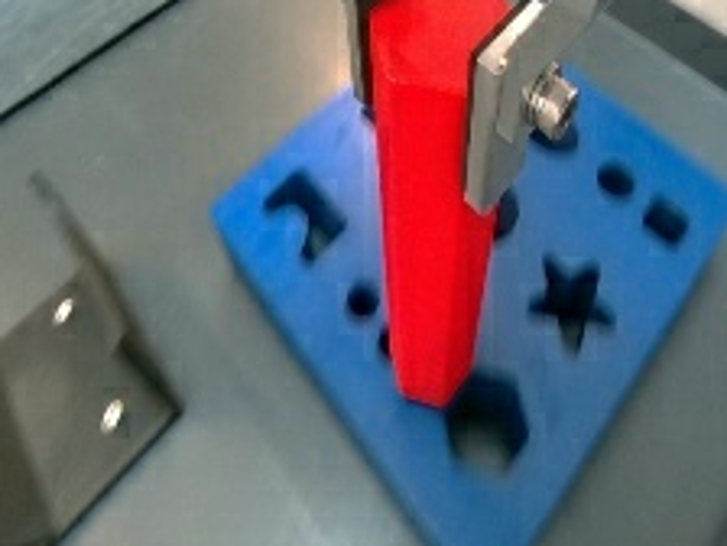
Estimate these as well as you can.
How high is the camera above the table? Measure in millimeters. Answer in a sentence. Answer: The camera is at 290 mm.
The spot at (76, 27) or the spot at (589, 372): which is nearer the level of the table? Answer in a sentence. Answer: It's the spot at (76, 27).
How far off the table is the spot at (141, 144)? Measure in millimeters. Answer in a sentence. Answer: Its height is 0 mm.
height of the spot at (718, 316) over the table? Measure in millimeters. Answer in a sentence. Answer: Its height is 0 mm.
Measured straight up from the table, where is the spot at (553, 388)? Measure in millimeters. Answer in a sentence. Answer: It's 48 mm up.
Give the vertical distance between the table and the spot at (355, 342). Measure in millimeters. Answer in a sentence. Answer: It's 49 mm up.
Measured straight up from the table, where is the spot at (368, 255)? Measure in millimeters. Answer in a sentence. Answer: Its height is 49 mm.
